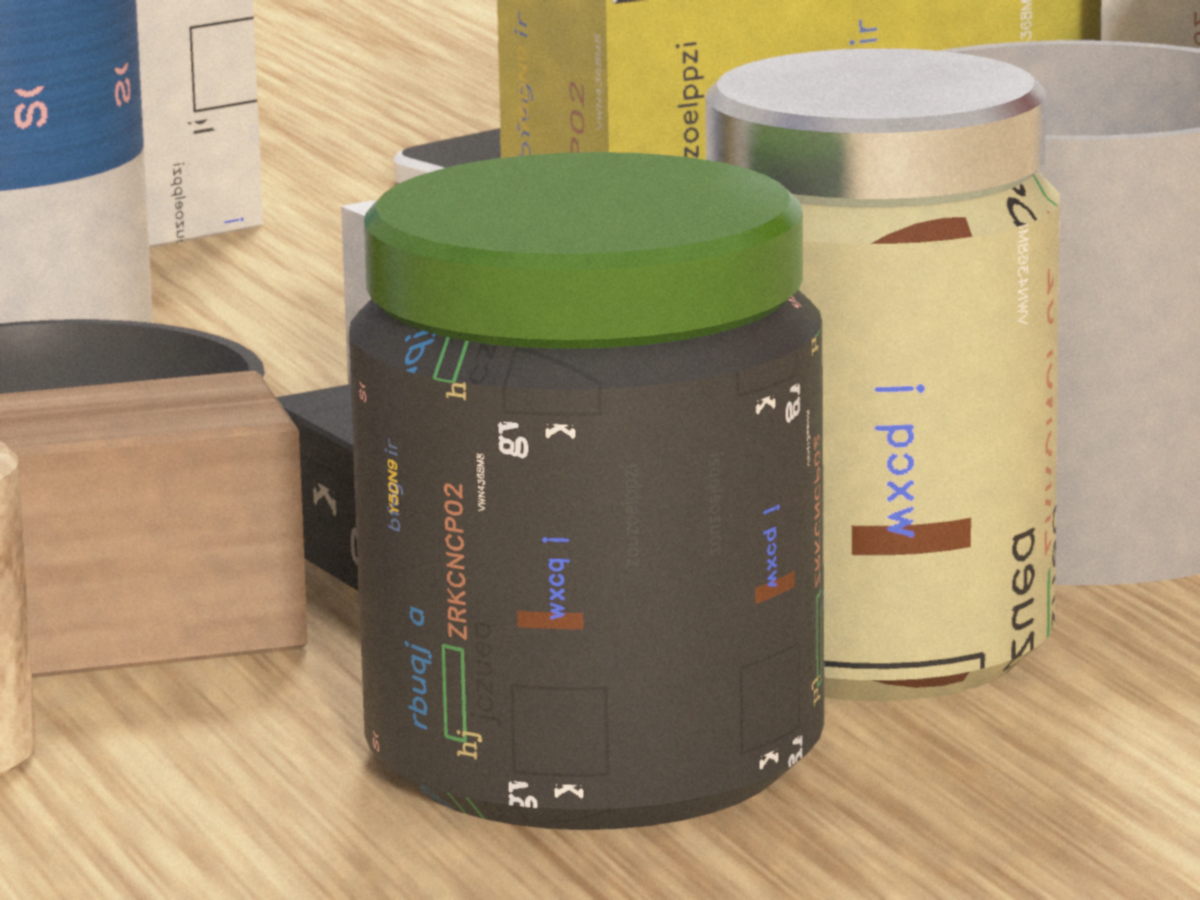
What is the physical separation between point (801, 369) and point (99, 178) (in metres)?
0.30

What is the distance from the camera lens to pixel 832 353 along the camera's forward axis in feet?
2.38

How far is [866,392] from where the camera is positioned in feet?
2.38

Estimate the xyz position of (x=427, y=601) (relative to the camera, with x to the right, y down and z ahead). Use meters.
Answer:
(-0.027, 0.024, 0.688)

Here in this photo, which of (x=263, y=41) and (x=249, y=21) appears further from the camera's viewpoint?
(x=263, y=41)

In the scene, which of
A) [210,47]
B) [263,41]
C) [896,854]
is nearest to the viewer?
[896,854]

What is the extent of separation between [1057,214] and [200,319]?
0.30 meters

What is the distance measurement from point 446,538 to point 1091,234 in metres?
0.16

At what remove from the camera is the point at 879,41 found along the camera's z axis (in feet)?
3.23

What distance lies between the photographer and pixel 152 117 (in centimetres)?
104.0

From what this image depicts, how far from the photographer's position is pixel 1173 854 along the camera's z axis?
0.68 meters

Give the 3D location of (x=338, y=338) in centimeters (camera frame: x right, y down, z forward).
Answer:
(-5.8, -2.5, 97.0)

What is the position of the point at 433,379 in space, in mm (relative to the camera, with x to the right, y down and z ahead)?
(-26, -11, 675)

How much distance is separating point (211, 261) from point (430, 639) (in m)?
0.36

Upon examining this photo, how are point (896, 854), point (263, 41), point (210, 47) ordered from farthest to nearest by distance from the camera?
point (263, 41) > point (210, 47) > point (896, 854)

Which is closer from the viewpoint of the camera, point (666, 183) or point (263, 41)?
point (666, 183)

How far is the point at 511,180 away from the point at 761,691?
0.09 metres

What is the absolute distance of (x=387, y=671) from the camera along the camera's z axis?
701 mm

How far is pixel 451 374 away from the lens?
2.211 ft

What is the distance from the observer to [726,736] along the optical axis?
69.1 centimetres

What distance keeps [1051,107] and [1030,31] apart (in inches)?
5.70

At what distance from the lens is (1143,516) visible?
31.48 inches

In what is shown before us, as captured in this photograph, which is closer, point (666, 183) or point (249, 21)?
point (666, 183)
